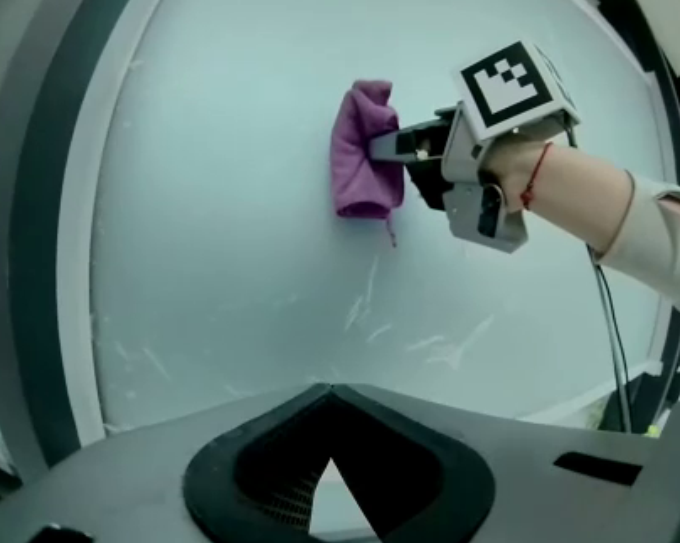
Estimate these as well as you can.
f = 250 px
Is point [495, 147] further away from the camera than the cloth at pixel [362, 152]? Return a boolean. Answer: false
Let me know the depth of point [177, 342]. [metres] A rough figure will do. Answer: 0.26 m
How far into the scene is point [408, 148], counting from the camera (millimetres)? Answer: 210 mm
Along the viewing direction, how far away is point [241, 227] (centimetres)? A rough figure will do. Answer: 27 cm
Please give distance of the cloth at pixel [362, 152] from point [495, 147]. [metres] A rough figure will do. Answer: 0.13 m
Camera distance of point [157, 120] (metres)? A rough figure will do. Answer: 0.23 m
